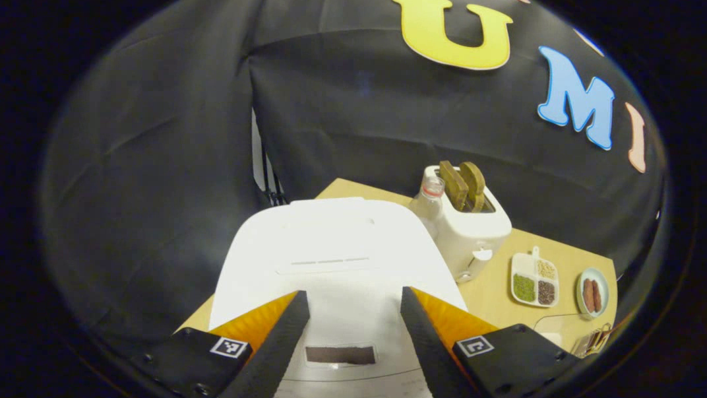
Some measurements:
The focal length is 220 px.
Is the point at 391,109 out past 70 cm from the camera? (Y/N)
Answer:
N
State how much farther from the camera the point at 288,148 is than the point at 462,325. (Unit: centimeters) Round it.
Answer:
52
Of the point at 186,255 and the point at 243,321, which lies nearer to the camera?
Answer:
point at 243,321
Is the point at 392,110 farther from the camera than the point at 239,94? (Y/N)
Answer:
N
